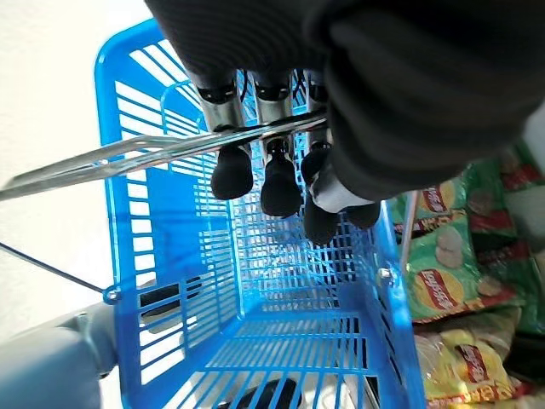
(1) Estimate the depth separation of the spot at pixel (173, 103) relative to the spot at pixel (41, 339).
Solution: The gap is 13.8 centimeters.
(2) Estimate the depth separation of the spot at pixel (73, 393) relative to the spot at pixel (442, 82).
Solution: The gap is 12.9 centimeters.
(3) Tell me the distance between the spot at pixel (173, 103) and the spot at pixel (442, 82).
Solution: Roughly 33.2 centimeters in a straight line.
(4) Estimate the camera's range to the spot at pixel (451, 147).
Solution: Its depth is about 5.7 centimeters.
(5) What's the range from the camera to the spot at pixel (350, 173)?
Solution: The spot at pixel (350, 173) sits about 7.5 centimeters away.
